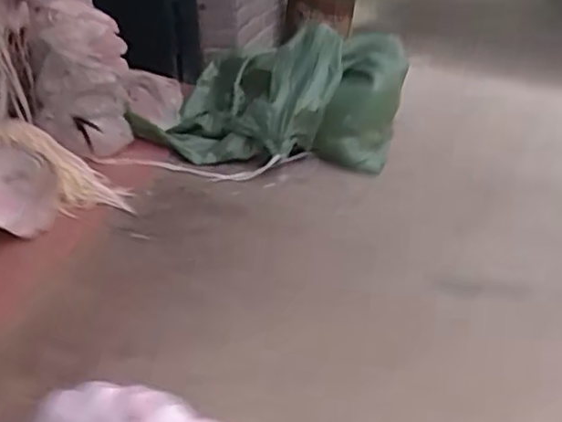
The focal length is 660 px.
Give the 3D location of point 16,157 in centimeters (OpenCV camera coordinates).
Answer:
(-62.6, -12.7, 158.4)

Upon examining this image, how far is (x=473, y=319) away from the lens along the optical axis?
4.758 ft

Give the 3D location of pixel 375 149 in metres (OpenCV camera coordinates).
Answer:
(0.264, -0.172, 1.843)

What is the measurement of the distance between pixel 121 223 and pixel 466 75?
1.57 metres

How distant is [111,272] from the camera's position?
1.47 meters

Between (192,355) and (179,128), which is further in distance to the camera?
(179,128)

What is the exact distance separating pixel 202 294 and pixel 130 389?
47.6cm

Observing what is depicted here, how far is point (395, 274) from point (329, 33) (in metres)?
0.71

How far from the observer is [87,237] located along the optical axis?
1561 millimetres

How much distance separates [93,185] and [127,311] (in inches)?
16.12

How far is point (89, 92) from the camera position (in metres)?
1.83

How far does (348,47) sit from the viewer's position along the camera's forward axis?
1.84 metres

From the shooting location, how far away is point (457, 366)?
113.7cm

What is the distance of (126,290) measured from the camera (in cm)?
139.9

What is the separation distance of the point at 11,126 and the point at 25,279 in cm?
42.9

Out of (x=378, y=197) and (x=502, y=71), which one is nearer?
(x=378, y=197)

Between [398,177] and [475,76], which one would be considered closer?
[398,177]

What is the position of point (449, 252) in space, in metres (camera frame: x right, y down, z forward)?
(0.400, 0.099, 1.563)

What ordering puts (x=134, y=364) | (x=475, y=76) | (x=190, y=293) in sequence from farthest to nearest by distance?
(x=475, y=76), (x=190, y=293), (x=134, y=364)

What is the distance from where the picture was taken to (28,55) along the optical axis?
1.88 metres

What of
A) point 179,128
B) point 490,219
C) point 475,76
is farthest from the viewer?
point 475,76

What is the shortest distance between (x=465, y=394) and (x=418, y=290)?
0.45 meters

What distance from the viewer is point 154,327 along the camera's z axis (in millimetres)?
1306
